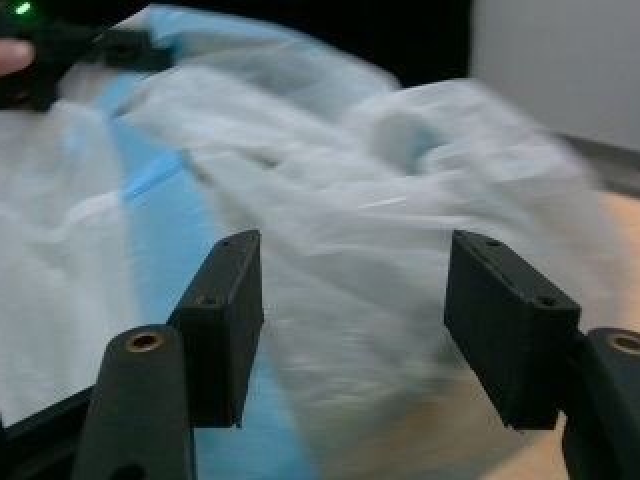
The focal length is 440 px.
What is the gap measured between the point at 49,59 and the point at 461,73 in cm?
191.5

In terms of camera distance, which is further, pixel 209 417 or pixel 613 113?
pixel 613 113

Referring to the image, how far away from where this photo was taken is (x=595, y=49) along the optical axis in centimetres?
151.2

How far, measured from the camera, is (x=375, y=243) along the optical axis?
0.398 feet

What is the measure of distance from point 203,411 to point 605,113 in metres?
1.928

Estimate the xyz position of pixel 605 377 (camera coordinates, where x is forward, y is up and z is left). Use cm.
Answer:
(5.8, -1.8, -3.8)

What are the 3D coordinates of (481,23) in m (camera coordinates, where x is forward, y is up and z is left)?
(1.727, 0.866, -0.641)

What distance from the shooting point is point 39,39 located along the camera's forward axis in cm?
24.6

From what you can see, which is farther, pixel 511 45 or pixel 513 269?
pixel 511 45

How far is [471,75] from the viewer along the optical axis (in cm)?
186.7

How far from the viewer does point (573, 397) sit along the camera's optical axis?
6.8cm

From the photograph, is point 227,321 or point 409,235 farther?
point 409,235

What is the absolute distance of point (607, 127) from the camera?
5.311 feet

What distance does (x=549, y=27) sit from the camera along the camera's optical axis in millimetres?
1574

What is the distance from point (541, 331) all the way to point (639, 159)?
1.857 metres

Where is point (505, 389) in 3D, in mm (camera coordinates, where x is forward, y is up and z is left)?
(76, -26, -32)

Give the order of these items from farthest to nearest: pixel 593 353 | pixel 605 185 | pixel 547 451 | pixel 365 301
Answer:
pixel 605 185 → pixel 547 451 → pixel 365 301 → pixel 593 353

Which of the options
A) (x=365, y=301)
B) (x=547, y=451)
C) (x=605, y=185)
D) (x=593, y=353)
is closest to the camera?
(x=593, y=353)

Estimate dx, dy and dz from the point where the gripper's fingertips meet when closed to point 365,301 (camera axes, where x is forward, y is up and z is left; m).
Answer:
(0.003, -0.010, -0.004)

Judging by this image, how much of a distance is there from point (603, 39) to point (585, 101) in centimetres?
21.8

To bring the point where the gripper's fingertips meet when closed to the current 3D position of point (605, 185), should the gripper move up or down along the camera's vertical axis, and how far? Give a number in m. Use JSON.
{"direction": "up", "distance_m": 0.199}

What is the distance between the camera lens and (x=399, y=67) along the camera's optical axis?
156.6 centimetres

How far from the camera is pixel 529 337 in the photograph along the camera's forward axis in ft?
0.229

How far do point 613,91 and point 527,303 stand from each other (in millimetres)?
1865

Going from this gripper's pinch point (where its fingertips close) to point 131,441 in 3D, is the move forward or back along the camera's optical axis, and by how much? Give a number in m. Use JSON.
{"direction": "back", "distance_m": 0.067}

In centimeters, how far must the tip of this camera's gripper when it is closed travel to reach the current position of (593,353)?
6.0
